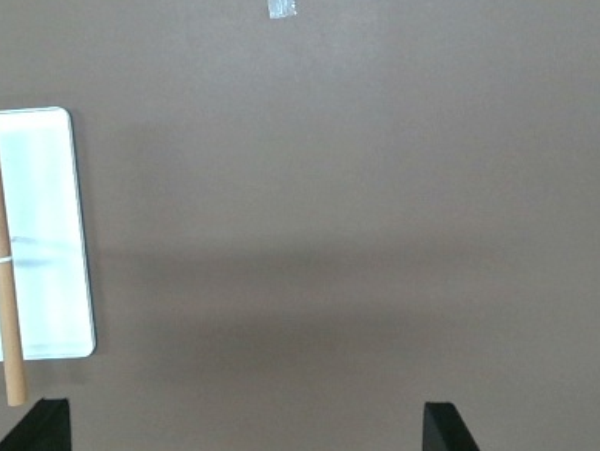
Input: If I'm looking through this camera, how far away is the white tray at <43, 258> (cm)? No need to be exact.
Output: approx. 57 cm
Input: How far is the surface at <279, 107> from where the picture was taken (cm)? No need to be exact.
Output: approx. 54 cm
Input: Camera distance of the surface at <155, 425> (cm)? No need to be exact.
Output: approx. 60 cm
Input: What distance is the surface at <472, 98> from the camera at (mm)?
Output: approx. 539 mm
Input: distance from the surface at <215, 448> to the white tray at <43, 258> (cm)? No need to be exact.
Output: approx. 25 cm
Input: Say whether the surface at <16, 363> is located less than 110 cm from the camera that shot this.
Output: yes
